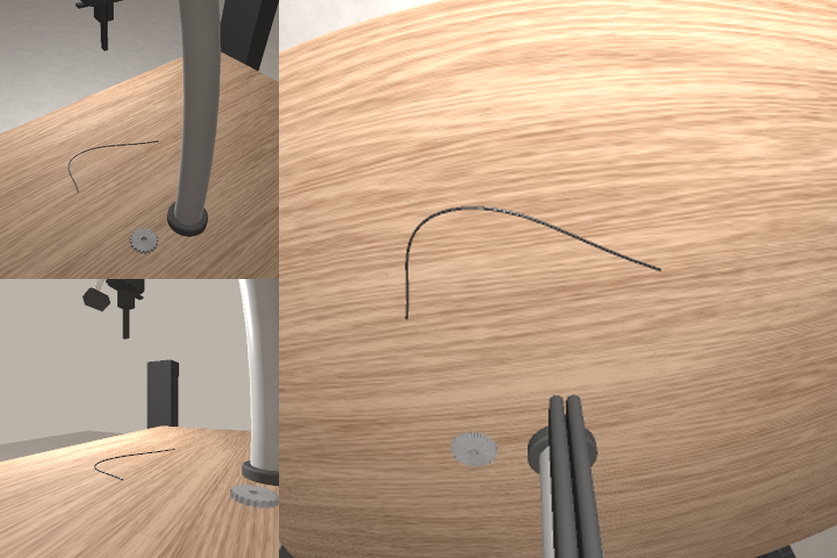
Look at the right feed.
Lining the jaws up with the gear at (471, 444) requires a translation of 8.1 cm left and 30.0 cm down.
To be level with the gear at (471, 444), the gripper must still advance 26.6 cm.
